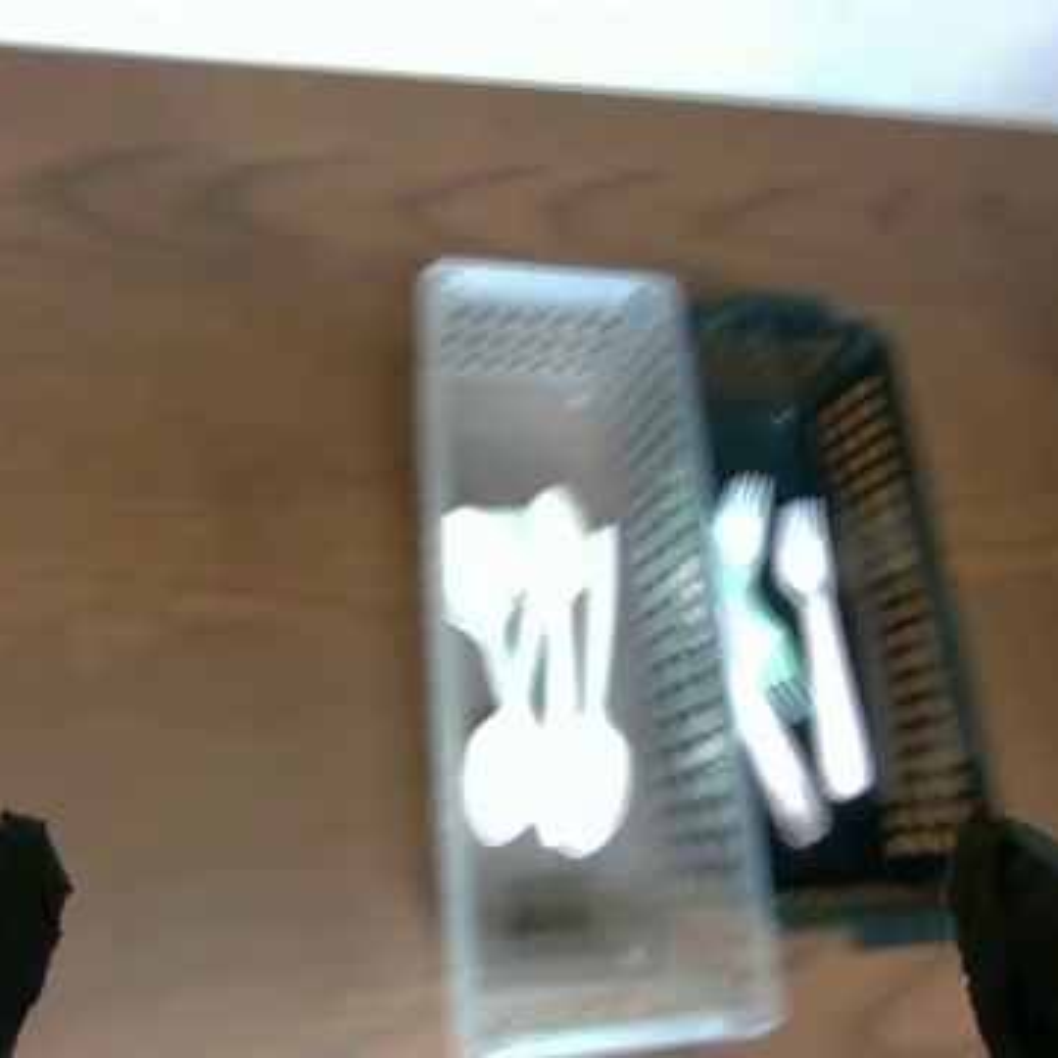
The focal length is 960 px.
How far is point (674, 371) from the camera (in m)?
0.46
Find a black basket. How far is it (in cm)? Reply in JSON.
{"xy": [803, 395], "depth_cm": 54.9}
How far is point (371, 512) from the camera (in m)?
0.50
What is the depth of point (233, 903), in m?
0.42
